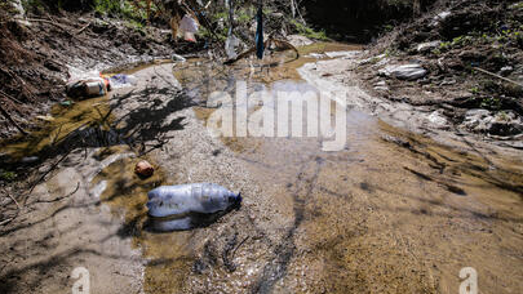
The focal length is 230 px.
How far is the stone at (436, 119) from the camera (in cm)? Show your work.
Opposite edges: (429, 113), (448, 127)
Real span ~ 31.5 cm
Span in the image = sqrt((448 - 429)**2 + (127 - 113)**2) = 24 px
Distance = focal length * real span / span in the image = 230 * 31.5 / 24 = 301.9 cm
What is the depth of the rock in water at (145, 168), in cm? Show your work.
Opposite edges: (134, 168), (154, 169)
Real span ~ 18.2 cm
Span in the image = sqrt((154 - 134)**2 + (169 - 168)**2) = 20 px
Distance = focal length * real span / span in the image = 230 * 18.2 / 20 = 209.3 cm
